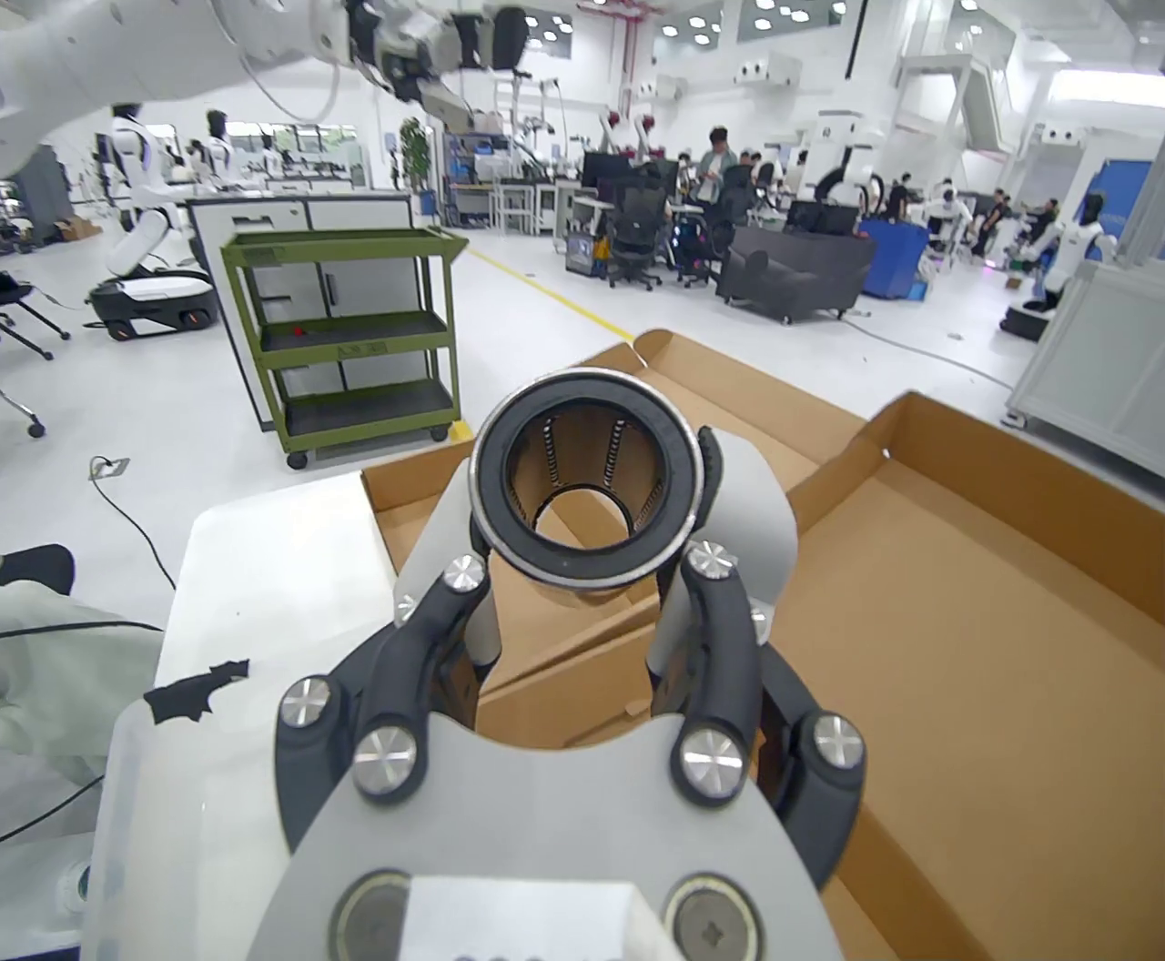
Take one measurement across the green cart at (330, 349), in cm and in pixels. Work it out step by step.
Actual size ≈ 62.5 cm
Endpoints: (251, 352), (455, 345)
Size in pixels = √((455 − 251)² + (352 − 345)²) = 204 px
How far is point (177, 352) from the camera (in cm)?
234.0
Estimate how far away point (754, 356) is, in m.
2.396
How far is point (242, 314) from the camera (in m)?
1.269
